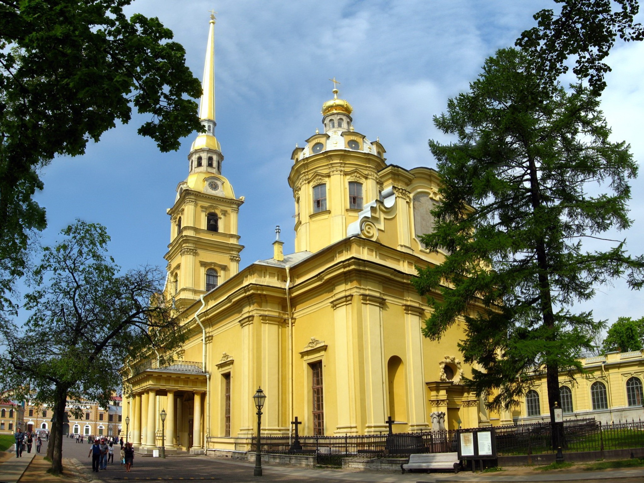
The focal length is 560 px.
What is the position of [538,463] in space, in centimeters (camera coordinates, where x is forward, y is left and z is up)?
(1571, -604, -620)

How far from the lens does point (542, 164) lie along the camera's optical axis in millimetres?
17904

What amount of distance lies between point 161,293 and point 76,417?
5.54 m

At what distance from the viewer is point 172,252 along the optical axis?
45347 millimetres

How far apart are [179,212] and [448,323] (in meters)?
31.9

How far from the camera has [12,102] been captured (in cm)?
1078

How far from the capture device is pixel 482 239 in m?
17.5

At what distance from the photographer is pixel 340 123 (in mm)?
35156

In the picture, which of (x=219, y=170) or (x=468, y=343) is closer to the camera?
(x=468, y=343)

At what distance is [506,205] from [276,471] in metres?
12.3

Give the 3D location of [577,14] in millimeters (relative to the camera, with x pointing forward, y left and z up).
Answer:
(8319, -3774, 3348)

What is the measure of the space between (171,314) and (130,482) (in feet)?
47.5

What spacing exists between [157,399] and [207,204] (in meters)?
16.2

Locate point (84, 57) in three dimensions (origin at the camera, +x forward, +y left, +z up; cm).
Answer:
(934, 393, 306)

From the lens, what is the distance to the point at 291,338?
27.0m

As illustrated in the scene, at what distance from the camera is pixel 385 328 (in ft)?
79.7

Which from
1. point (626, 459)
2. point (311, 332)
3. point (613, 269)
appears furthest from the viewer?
point (311, 332)

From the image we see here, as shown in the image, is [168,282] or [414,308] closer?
[414,308]

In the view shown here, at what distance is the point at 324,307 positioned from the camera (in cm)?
2519

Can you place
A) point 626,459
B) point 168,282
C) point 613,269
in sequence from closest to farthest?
1. point 626,459
2. point 613,269
3. point 168,282

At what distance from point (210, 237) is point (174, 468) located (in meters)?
24.6

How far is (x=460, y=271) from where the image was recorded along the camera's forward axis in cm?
1859

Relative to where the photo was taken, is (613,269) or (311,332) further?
(311,332)
